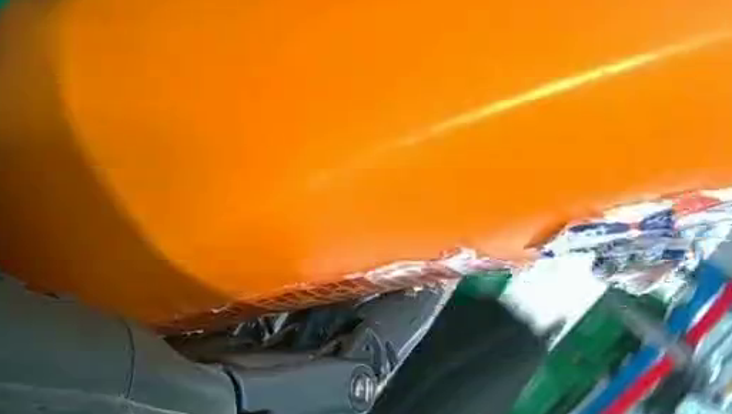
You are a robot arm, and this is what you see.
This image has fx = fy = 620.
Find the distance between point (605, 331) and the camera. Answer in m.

around 2.56 meters

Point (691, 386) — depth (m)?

around 3.99 meters

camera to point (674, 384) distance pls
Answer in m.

around 4.01 meters

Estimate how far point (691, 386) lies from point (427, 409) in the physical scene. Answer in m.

around 4.02 meters

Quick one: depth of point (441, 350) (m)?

around 0.64 meters

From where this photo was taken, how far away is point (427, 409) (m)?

around 0.61 meters

